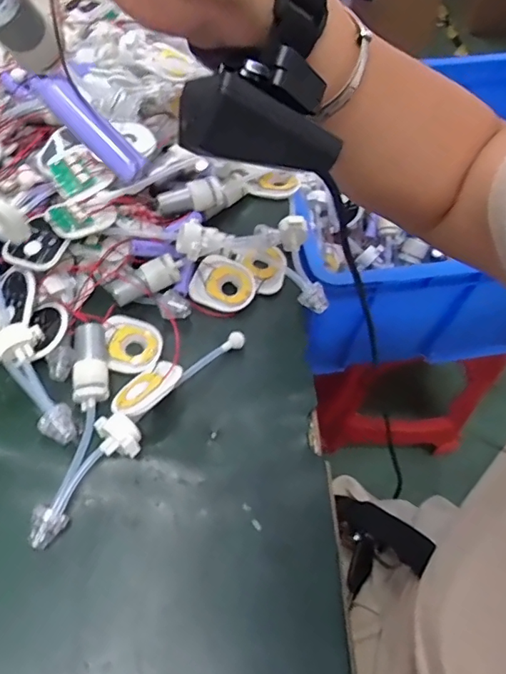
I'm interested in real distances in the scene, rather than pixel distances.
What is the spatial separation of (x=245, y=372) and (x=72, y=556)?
186 mm

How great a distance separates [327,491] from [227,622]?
0.357ft

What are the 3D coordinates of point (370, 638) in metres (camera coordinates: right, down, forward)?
(0.085, 0.220, 0.411)

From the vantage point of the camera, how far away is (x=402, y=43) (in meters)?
2.223

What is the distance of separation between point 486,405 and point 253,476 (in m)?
0.984

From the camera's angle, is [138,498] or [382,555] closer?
[138,498]

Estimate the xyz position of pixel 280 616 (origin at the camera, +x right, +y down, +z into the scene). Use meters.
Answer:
(0.016, 0.178, 0.353)

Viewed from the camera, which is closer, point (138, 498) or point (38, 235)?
point (138, 498)

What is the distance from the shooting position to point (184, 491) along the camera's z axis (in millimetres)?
383

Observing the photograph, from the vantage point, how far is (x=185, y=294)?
1.509 ft

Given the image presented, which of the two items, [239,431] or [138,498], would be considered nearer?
[138,498]

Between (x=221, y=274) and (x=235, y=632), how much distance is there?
0.275 metres

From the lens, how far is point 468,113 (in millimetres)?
295

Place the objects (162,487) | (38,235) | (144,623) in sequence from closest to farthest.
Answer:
(144,623), (162,487), (38,235)

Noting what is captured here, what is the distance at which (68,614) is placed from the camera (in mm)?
337

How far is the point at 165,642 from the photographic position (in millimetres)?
340

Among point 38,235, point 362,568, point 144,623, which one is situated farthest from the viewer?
point 362,568

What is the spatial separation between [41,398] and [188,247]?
0.170 meters

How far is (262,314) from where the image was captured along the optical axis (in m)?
0.468

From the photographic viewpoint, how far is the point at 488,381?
1.086m

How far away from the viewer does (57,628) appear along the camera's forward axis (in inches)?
13.06

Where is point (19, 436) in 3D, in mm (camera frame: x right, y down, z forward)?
(-177, 74, 386)

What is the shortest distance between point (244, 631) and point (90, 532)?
11.9 centimetres
